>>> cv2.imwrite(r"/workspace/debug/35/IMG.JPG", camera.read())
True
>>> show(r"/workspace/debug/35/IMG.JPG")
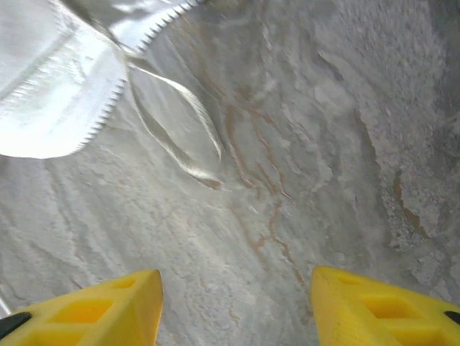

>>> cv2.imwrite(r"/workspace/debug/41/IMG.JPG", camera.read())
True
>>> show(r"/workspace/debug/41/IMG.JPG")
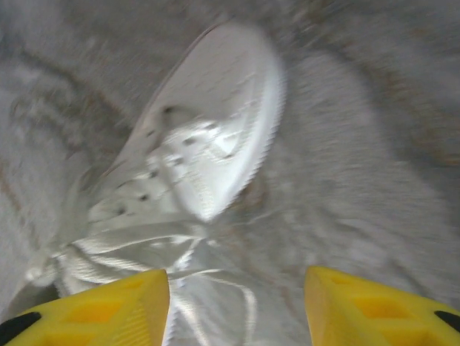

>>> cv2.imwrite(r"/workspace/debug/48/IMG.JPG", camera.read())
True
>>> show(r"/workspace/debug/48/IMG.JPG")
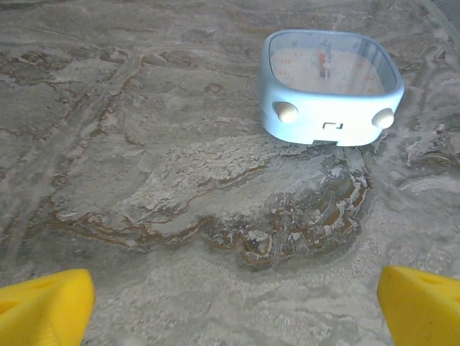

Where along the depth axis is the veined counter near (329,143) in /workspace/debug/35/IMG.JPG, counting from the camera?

0.167m.

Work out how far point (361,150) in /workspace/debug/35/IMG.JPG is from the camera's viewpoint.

0.163m.

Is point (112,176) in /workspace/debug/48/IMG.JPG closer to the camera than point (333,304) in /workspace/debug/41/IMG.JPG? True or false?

False.

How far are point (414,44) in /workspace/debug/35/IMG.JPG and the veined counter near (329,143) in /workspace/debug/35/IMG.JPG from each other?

0.068m.

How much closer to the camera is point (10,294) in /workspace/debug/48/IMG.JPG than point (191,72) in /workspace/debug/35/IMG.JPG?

0.112m.

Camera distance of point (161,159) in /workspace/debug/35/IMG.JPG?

0.196m.

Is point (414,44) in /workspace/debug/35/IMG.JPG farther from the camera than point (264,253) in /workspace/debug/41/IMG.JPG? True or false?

False.

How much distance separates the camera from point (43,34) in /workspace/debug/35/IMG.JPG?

0.130m.

